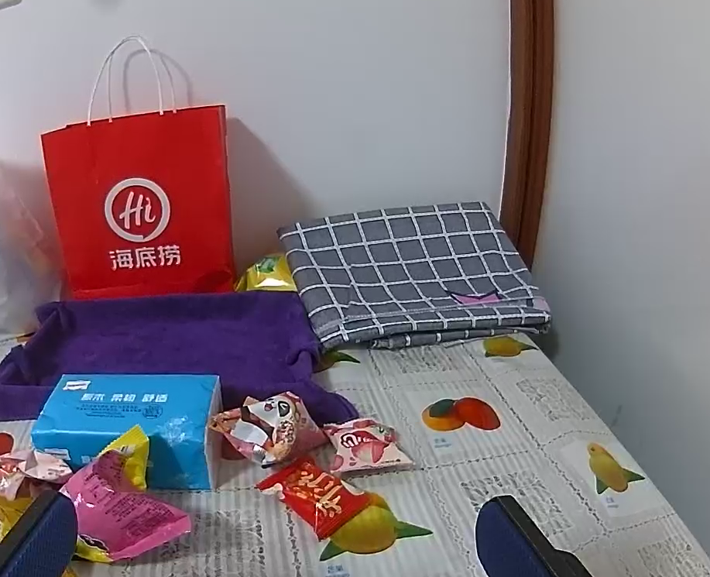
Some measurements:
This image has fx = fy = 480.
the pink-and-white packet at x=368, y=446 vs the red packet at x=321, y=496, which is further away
The pink-and-white packet

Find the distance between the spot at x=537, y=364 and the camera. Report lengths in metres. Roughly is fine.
Approx. 0.56 metres

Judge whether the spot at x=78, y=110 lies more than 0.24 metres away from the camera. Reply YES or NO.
YES

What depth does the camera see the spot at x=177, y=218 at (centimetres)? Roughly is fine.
Approx. 56 centimetres

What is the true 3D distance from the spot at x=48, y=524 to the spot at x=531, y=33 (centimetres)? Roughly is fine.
Approx. 82 centimetres

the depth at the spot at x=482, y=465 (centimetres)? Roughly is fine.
Approx. 40 centimetres

